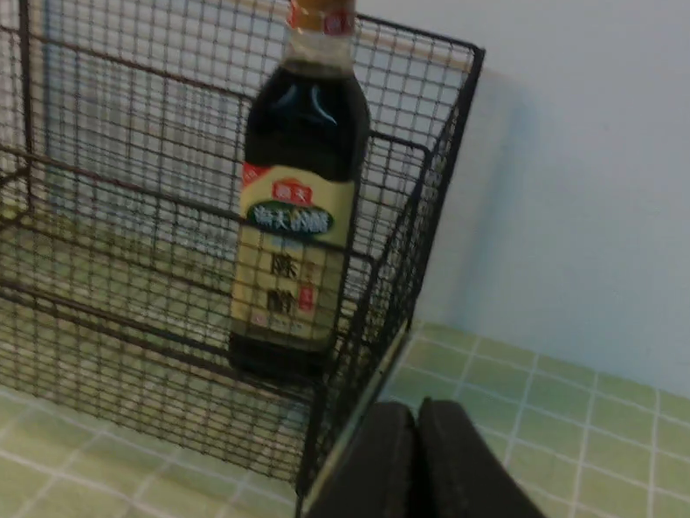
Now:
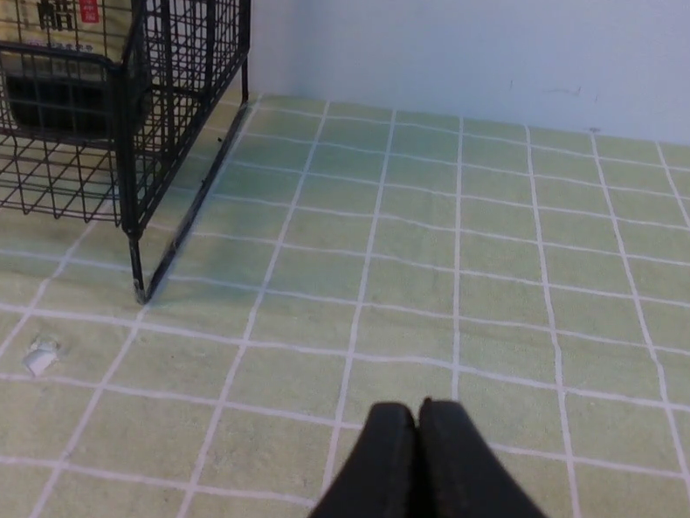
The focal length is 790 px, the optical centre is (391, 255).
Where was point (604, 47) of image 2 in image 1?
out of view
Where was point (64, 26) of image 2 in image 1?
[284, 310]
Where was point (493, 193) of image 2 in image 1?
[613, 466]
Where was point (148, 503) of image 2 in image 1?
out of view
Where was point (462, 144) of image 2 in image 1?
[592, 402]
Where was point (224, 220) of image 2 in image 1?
hidden
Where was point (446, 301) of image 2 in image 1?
out of view
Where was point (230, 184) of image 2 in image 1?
hidden
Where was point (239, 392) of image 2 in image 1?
out of view
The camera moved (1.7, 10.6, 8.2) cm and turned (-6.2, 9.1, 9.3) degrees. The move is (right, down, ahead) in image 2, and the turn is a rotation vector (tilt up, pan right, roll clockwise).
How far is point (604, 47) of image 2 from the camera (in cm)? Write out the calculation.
Same point in image 1: out of view, so can't triangulate
Depth: about 56.1 cm
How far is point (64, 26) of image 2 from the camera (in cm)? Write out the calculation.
Same point in image 1: (284, 310)
Lens distortion: small
Corrected for the turn = (284, 310) rotated by (6.2, -9.1, -9.3) degrees = (157, 253)
Parallax in y = 253 - 26 = 227 px
Pixels from centre = 253 - 255 = -2 px
Depth = (focal length * move down - pixels from centre * move ahead) / parallax = (790 * 10.6 - (-2) * 8.2) / 227 = (8374 - (-16.4)) / 227 = 8390.4 / 227 = 37.0 cm
